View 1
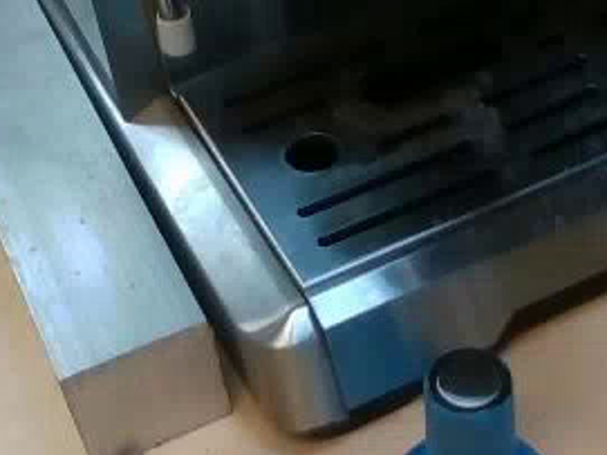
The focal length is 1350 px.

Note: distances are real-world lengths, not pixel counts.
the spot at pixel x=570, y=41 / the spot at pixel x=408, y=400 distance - 5.6 in
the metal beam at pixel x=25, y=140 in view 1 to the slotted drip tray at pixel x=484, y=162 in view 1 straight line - 6.6 in
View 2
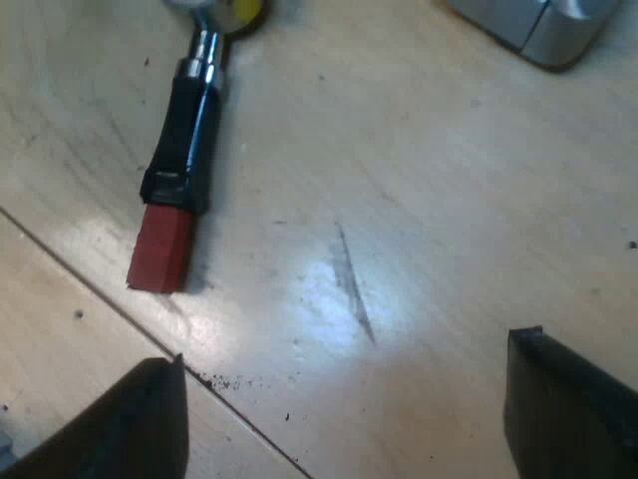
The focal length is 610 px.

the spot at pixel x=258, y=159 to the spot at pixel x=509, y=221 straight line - 5.5 in
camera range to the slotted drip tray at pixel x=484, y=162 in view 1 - 17.8 in
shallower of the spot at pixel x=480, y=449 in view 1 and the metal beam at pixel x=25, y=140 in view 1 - The spot at pixel x=480, y=449 in view 1
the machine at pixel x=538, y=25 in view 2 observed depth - 11.4 in
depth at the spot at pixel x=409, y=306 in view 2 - 12.6 in
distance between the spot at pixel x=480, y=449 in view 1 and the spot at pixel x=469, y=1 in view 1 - 7.7 in
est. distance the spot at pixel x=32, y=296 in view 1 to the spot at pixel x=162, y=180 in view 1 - 2.5 in
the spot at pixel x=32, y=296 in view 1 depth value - 17.5 in
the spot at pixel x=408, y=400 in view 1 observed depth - 18.0 in
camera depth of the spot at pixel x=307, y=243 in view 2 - 13.0 in
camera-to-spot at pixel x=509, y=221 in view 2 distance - 12.5 in
